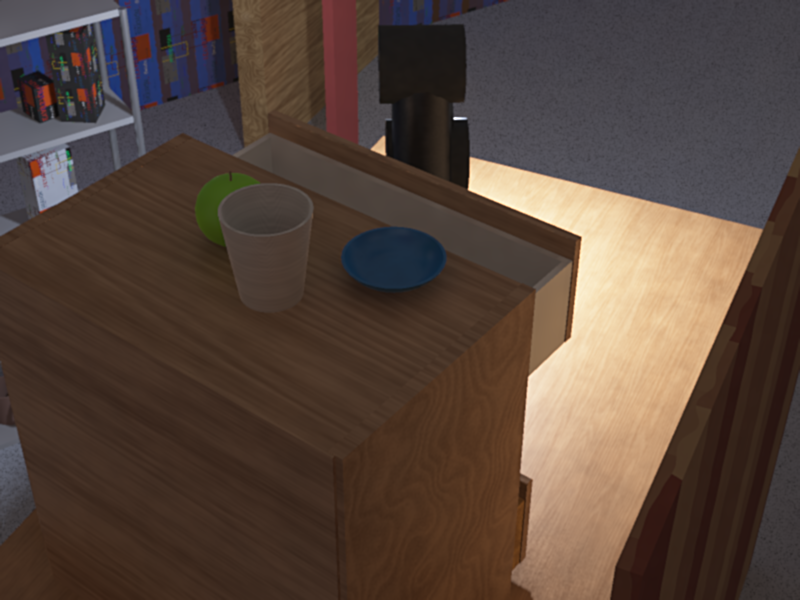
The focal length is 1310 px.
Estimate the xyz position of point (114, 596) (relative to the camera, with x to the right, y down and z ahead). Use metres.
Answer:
(-0.331, 0.344, 1.515)

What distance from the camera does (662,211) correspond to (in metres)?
2.24

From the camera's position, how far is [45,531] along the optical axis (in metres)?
1.55

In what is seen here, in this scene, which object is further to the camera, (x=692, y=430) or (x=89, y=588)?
(x=89, y=588)

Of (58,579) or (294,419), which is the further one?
(58,579)

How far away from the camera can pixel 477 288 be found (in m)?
1.27

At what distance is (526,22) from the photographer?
4.61 meters

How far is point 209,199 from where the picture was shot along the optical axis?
1278 millimetres

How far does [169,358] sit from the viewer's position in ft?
3.88

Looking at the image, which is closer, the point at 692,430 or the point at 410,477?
the point at 692,430

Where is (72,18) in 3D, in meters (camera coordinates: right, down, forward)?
(-0.621, -0.534, 2.480)

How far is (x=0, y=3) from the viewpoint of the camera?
253.0cm

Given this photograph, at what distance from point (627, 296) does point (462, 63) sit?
1.808ft

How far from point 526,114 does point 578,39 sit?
0.56 meters

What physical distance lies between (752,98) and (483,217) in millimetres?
3001

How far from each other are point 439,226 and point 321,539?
0.44 m

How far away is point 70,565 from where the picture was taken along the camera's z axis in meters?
1.55
